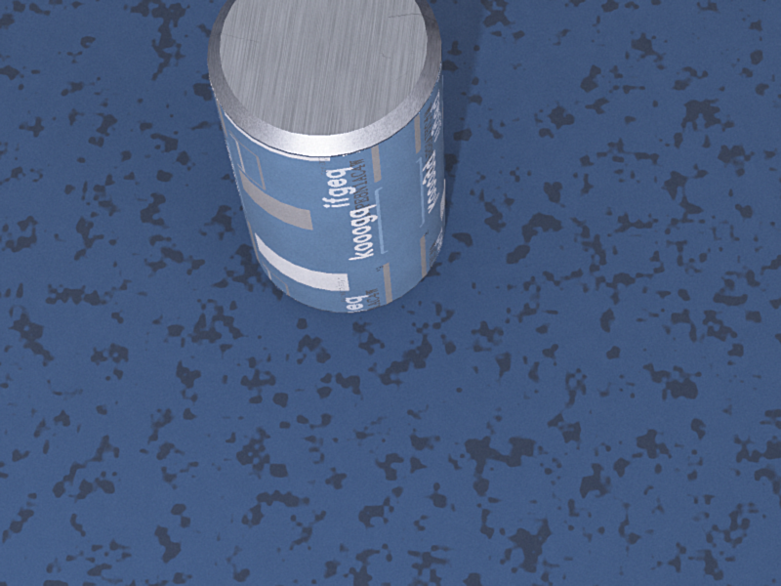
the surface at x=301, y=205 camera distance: 53 centimeters
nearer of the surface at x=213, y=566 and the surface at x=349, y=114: the surface at x=349, y=114
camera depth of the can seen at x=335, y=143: 49 centimeters
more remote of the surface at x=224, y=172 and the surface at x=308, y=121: the surface at x=224, y=172
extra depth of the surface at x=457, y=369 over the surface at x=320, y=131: 10 centimeters
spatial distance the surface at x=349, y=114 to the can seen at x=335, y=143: 1 centimeter
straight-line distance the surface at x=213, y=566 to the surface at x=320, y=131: 16 centimeters
